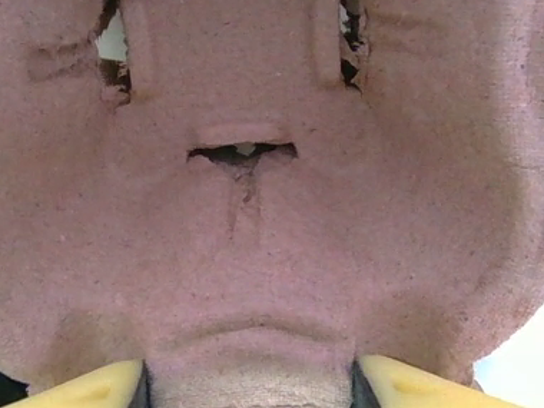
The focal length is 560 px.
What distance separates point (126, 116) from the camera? 4.4 in
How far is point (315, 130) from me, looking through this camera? 4.5 in
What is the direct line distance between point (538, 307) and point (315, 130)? 2.0 in
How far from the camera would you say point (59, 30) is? 3.6 in
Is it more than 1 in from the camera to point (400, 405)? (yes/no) Yes
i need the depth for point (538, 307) 3.3 in
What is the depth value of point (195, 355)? 3.4 in
